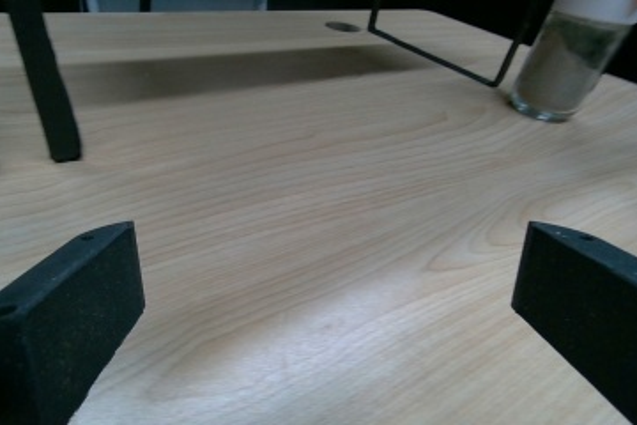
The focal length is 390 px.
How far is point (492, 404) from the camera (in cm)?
13.6
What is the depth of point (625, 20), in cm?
32.0
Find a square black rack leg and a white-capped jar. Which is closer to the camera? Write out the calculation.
Square black rack leg: pixel (46, 87), depth ~ 19.8 cm
White-capped jar: pixel (563, 61), depth ~ 34.5 cm
Comparison: 19.8 < 34.5
Closer to the camera: square black rack leg
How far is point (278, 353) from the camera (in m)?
0.141
